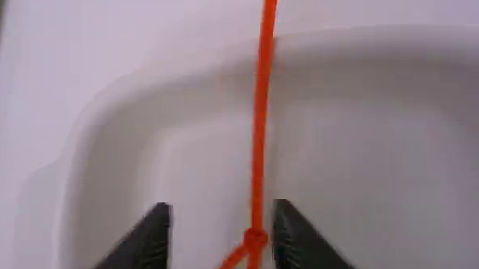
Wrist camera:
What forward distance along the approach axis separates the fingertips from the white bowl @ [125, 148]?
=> 2.6 inches
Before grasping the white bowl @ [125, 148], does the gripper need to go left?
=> yes
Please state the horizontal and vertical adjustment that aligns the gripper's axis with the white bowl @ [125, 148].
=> 2.0 inches to the left, then 0.8 inches down
